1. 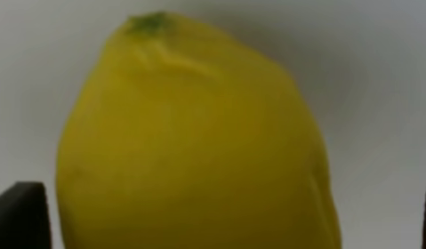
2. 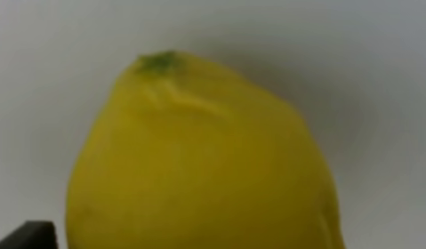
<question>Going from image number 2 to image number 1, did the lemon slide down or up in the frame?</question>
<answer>Up</answer>
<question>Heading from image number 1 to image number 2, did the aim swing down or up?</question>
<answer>Up</answer>
